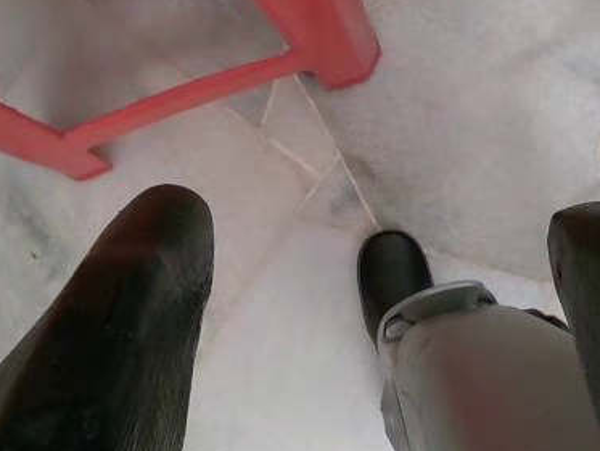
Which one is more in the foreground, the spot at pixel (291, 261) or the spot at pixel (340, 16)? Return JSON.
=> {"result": "spot at pixel (340, 16)"}
